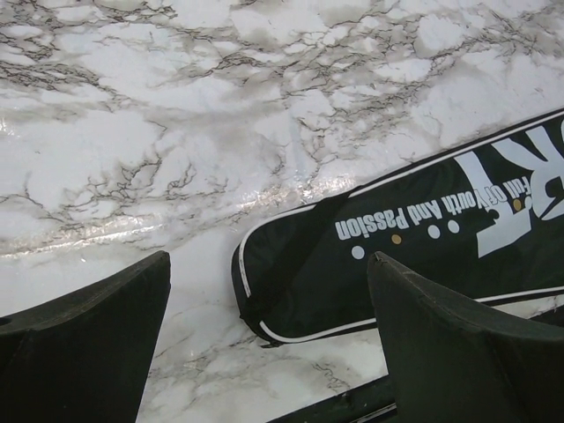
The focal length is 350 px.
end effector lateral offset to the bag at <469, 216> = right: 18 cm
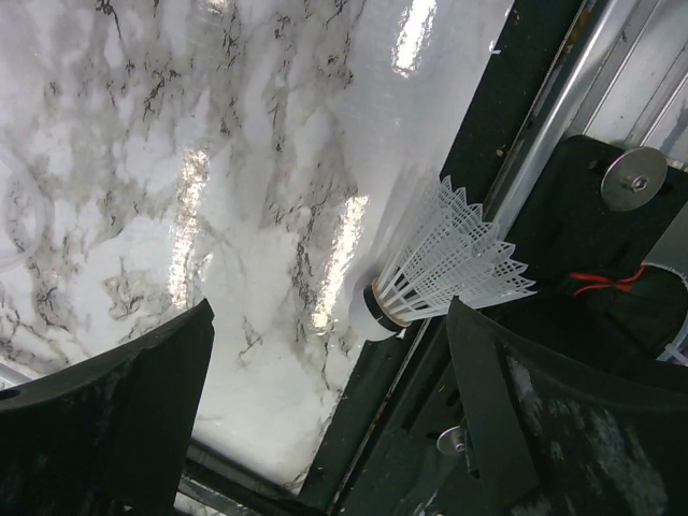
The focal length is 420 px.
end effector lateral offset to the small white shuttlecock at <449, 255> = right: 5 cm
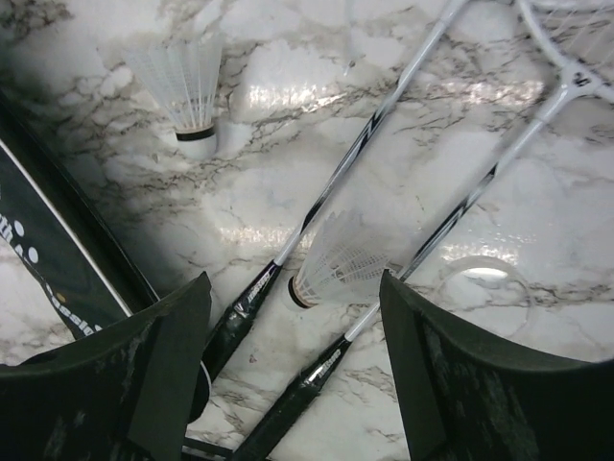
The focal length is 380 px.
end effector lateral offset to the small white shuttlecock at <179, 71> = left: 7 cm
